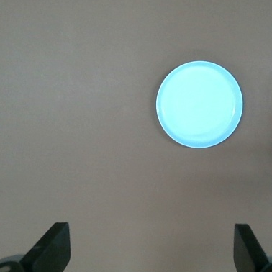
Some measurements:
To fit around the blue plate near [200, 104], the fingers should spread 18.8 cm.
